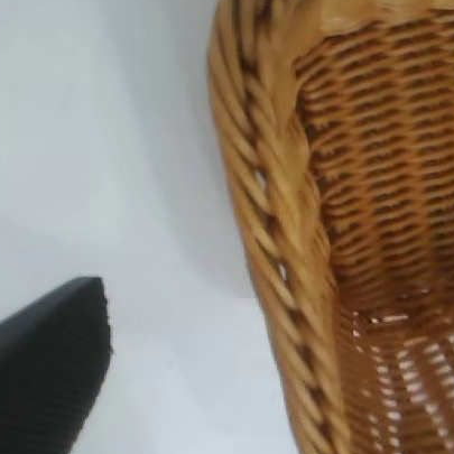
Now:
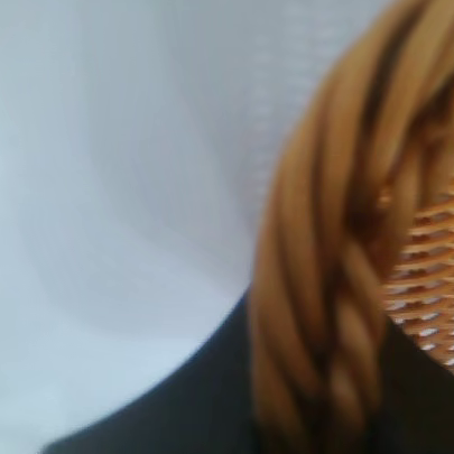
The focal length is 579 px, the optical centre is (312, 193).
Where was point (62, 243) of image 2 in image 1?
[128, 100]
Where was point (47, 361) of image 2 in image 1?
[106, 210]
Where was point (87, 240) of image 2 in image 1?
[150, 100]
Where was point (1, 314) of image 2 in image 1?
[72, 160]
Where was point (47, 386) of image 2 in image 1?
[104, 234]
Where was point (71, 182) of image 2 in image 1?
[141, 44]
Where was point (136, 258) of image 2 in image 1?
[189, 123]
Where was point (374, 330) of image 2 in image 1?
on the gripper
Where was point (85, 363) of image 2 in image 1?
[138, 217]
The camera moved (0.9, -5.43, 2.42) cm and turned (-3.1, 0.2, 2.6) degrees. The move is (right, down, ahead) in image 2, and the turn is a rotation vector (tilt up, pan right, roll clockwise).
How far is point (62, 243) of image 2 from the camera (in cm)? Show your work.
Same point in image 1: (128, 100)
Lens distortion: small
Without the rotation = (128, 100) rotated by (3.1, -0.2, -2.6) degrees = (119, 76)
Parallax in y = 76 - 243 = -167 px
Pixels from centre = 76 - 193 = -117 px
Depth = (focal length * move down - pixels from centre * move ahead) / parallax = (579 * (-5.43) - (-117) * 2.42) / (-167) = (-3143.97 - (-283.14)) / (-167) = -2860.83 / (-167) = 17.1 cm
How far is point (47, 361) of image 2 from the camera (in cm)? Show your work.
Same point in image 1: (106, 210)
Lens distortion: small
Without the rotation = (106, 210) rotated by (3.1, -0.2, -2.6) degrees = (104, 188)
Parallax in y = 188 - 361 = -173 px
Pixels from centre = 188 - 193 = -5 px
Depth = (focal length * move down - pixels from centre * move ahead) / parallax = (579 * (-5.43) - (-5) * 2.42) / (-173) = (-3143.97 - (-12.1)) / (-173) = -3131.87 / (-173) = 18.1 cm
